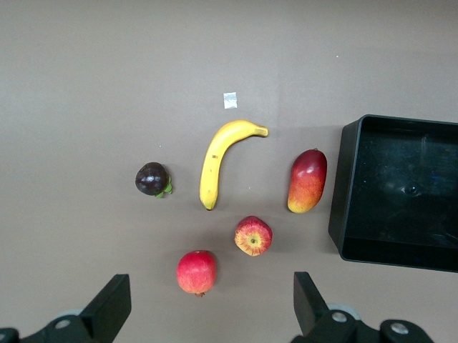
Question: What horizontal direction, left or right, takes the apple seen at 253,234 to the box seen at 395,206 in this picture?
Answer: Right.

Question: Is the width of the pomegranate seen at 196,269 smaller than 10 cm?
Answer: Yes.

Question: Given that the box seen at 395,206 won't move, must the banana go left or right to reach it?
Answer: Right.

